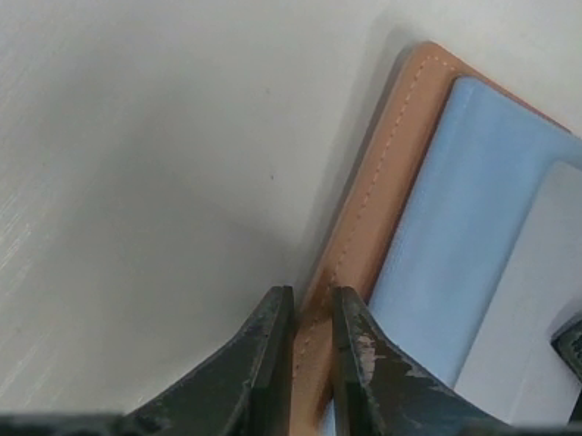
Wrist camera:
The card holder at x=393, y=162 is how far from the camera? About 15.4 cm from the camera.
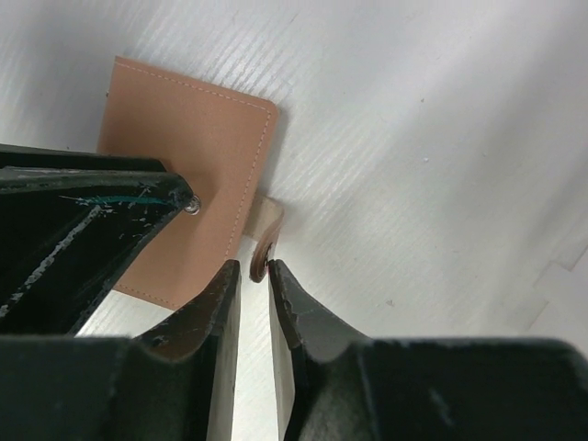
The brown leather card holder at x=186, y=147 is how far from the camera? About 16.8 cm from the camera.
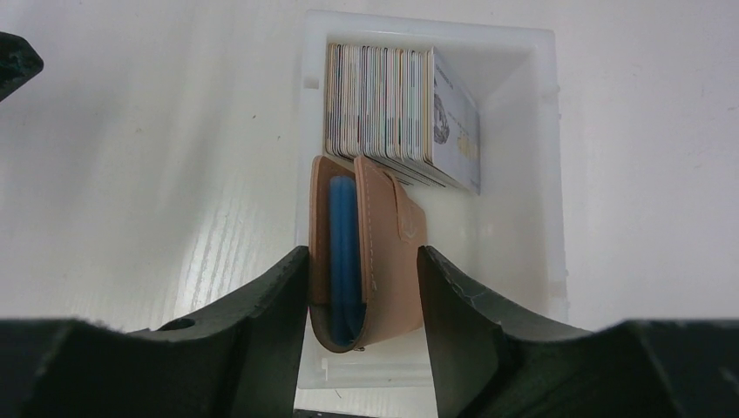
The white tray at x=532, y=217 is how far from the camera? About 19.1 cm from the camera.
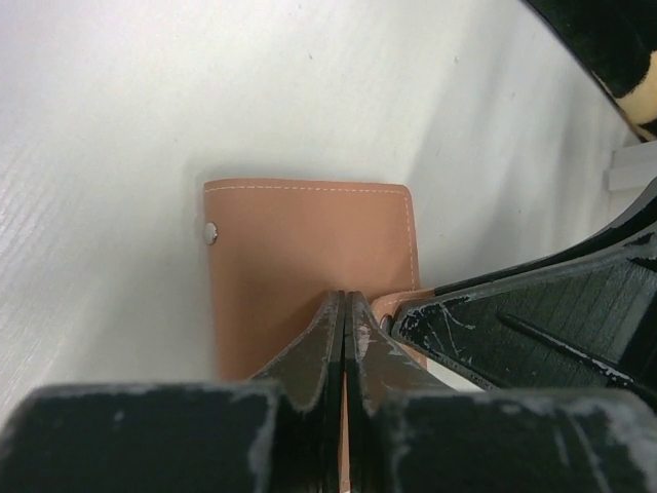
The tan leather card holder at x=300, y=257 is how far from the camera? About 14.7 cm from the camera.
